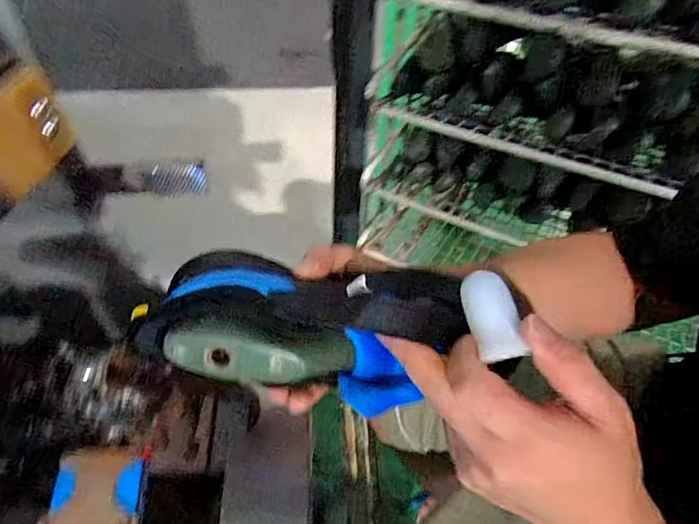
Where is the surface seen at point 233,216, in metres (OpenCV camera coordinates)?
(-0.273, -0.107, 1.093)

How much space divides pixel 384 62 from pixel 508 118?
251 millimetres

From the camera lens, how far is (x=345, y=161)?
1065 mm

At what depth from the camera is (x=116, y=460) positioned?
0.284 meters

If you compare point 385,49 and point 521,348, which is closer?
point 521,348

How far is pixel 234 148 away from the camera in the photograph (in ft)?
3.238

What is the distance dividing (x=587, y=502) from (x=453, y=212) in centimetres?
87.1

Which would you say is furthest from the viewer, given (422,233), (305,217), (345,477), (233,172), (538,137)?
(422,233)

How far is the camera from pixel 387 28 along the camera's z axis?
84.6cm

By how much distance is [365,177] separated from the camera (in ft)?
3.517

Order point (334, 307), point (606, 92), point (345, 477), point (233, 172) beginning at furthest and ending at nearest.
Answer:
1. point (233, 172)
2. point (606, 92)
3. point (345, 477)
4. point (334, 307)

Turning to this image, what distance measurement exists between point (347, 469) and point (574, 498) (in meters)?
0.317

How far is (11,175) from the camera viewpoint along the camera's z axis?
286mm

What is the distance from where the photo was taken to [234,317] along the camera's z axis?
0.311 meters

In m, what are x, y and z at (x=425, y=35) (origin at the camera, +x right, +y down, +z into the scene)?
(0.137, -0.418, 0.899)

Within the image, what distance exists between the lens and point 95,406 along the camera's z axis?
1.243 feet

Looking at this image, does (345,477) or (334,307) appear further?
(345,477)

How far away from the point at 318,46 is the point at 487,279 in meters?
0.696

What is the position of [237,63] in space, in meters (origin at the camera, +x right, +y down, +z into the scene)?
(-0.203, -0.356, 0.851)

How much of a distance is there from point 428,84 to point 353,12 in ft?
0.846

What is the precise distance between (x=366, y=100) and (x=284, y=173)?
0.790ft

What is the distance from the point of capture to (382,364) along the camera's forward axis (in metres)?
0.305
